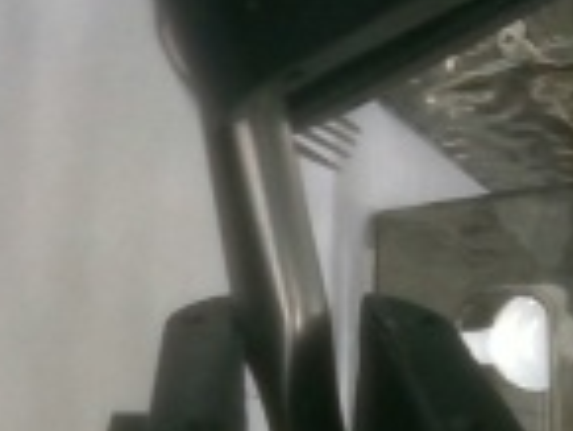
Question: camera to the handle seen at (258,199) longer than camera to the surface at (152,231)? (yes/no)
Answer: no

Question: Measure how far the handle seen at (258,199) and the surface at (140,49) are from each other.
Answer: about 137 millimetres

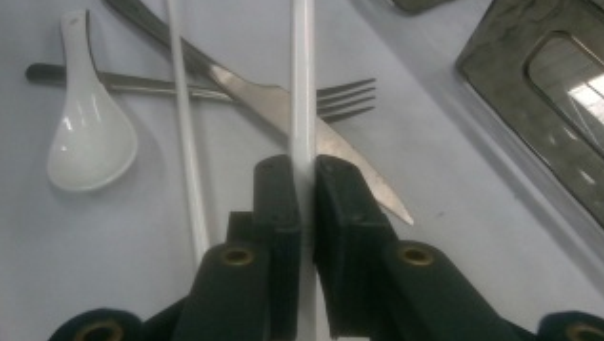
Question: camera to the fork seen at (340,98) longer than camera to the white spoon seen at (86,140)? (yes/no)
Answer: yes

Question: Measure how far the fork seen at (340,98) and the white spoon seen at (86,140) are from each other.
Answer: about 131 millimetres

